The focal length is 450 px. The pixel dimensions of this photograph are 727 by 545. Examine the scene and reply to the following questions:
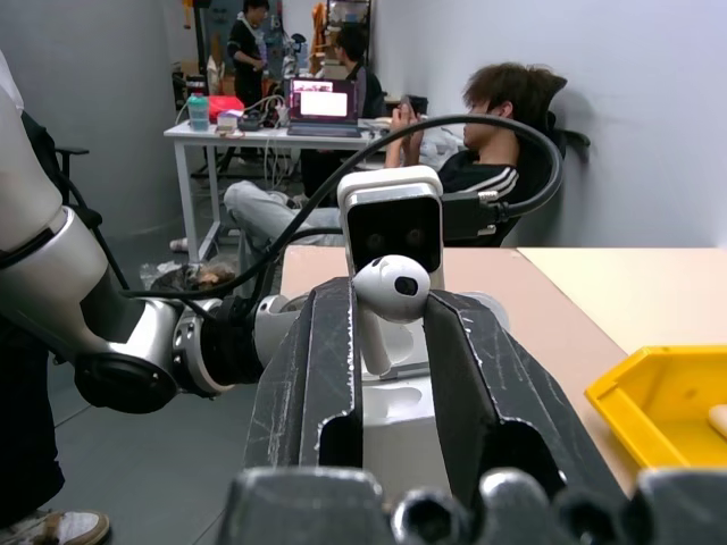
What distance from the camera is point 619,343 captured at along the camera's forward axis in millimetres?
519

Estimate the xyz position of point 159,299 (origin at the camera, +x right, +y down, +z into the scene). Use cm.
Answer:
(-14.7, 2.1, 32.9)

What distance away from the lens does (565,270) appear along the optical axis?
27.95 inches

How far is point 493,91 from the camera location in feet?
3.797

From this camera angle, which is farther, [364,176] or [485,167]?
[485,167]

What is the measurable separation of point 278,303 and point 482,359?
26.4 cm

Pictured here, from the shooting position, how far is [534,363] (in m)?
0.069

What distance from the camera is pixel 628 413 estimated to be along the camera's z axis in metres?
0.343

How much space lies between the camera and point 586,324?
55.6 centimetres

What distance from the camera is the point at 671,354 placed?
352mm

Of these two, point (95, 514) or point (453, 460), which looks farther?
point (95, 514)

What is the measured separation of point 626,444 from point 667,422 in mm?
74

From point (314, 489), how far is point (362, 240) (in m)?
0.150

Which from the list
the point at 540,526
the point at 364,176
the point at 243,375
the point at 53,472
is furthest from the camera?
the point at 53,472

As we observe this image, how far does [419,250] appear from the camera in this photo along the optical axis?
19.5cm

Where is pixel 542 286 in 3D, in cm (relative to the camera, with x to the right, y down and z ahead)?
(26.8, 2.3, 65.3)

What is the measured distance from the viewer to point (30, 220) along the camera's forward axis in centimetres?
23.8

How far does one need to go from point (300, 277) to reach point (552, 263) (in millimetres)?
416

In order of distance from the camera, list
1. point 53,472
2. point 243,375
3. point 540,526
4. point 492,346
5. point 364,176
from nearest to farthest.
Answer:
point 540,526, point 492,346, point 364,176, point 243,375, point 53,472

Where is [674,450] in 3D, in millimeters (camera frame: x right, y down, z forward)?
(222, 127, 313)

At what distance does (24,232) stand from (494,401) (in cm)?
26.7

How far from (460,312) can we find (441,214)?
0.112m
